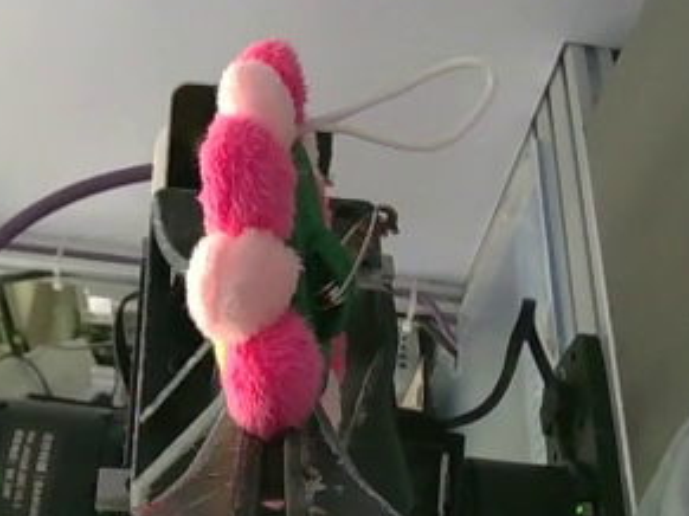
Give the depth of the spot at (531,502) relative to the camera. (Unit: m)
Roughly 0.439 meters.
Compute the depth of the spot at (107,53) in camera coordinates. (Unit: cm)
It's 62.9 centimeters away.
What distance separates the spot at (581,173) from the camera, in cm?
Close to 55.7 centimeters.
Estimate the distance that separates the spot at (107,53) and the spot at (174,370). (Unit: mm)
Just about 433 millimeters.
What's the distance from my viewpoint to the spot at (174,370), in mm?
About 248 millimeters from the camera.
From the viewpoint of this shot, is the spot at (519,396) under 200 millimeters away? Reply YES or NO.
NO.
